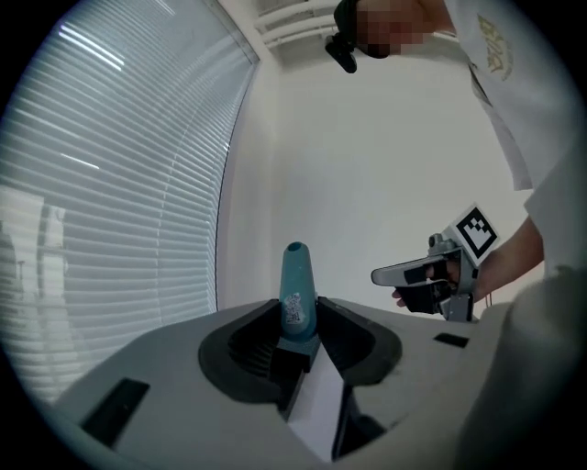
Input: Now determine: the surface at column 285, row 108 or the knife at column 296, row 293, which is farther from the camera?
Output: surface at column 285, row 108
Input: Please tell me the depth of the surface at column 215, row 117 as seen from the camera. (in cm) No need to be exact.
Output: 36
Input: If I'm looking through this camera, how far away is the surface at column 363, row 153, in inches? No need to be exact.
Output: 22
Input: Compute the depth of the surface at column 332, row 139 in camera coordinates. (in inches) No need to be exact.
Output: 24
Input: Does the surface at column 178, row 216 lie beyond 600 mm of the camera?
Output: No.
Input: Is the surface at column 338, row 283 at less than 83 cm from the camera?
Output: Yes.
